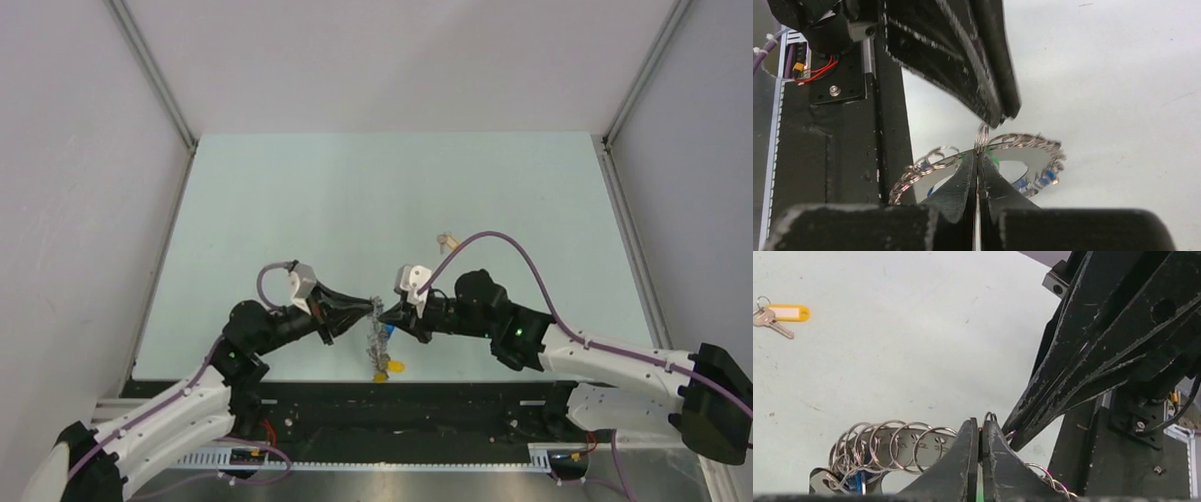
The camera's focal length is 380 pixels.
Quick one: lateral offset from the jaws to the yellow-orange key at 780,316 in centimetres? left by 22.2 cm
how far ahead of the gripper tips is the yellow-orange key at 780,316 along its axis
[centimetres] 23.9 cm
